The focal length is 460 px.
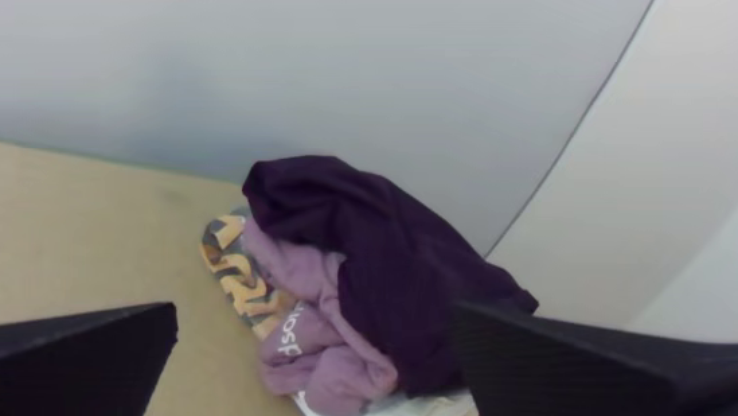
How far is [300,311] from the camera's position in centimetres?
36.3

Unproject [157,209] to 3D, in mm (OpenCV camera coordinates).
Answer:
(-230, 2, 468)

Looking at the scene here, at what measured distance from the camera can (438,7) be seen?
523 millimetres

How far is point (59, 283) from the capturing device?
0.349 metres

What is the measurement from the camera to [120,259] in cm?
40.0

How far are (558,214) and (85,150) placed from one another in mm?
840

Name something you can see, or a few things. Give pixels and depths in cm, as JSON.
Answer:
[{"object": "dark purple garment", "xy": [402, 273], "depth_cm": 32.6}, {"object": "crumpled mauve garment", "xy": [324, 361], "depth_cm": 33.8}]

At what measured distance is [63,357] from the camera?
0.058 m

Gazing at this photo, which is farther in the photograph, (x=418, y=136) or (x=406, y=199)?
(x=418, y=136)

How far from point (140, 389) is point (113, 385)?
0.038 feet

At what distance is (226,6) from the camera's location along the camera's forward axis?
0.455 m

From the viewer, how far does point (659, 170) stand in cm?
88.1

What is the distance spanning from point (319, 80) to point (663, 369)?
54.3cm

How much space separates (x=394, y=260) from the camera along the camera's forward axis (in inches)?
13.07

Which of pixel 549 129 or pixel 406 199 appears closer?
pixel 406 199

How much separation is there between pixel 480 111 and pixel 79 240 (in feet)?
1.795

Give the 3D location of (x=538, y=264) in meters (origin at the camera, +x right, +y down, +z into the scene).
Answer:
(0.385, 0.127, 0.992)
